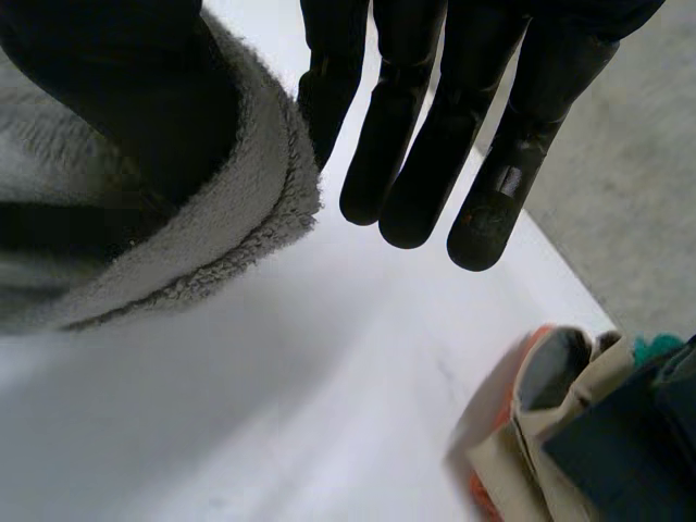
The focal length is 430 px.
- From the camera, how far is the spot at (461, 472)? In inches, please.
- 11.5 in.
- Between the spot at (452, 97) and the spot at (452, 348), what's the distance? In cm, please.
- ~26.5 cm
